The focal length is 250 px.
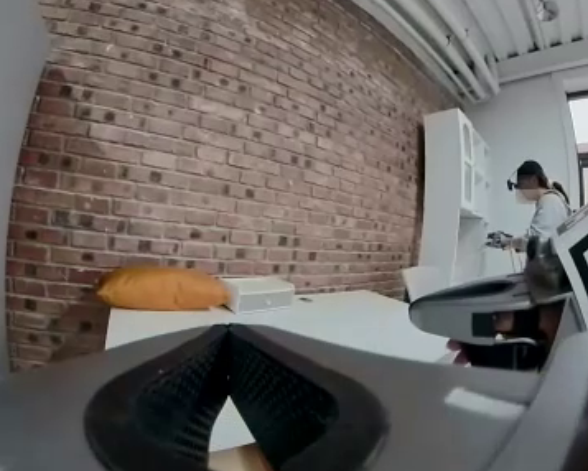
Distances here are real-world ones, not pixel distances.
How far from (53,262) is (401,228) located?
1871 mm

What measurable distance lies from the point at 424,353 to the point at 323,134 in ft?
3.246

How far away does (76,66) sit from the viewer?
48.8 centimetres

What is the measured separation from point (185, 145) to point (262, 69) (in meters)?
0.506

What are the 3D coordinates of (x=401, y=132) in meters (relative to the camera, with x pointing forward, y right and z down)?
(1.657, 0.772, -0.693)

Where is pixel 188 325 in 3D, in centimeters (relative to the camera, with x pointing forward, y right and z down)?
(61.7, -27.4, 25.1)

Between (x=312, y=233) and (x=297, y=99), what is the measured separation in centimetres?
62.5

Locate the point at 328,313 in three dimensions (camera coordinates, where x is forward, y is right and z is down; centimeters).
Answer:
(96.6, 13.7, 29.9)

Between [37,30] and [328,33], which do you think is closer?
[37,30]

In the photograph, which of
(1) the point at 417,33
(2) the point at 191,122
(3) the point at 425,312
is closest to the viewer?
(3) the point at 425,312

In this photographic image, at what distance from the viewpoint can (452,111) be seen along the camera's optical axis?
1.596 m

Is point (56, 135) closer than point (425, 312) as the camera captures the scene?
No

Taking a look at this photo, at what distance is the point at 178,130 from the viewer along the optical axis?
0.743 meters

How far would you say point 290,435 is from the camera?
7.7 cm

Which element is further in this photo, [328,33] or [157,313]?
[328,33]

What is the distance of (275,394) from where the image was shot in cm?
8.3

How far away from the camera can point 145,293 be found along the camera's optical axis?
0.593 meters

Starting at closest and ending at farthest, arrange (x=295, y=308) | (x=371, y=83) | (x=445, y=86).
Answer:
(x=295, y=308) → (x=371, y=83) → (x=445, y=86)

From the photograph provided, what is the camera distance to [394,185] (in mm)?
1615

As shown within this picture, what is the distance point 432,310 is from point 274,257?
876mm

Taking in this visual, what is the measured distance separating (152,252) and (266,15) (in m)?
1.178

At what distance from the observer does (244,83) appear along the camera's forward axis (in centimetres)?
88.3

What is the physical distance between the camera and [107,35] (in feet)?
1.729
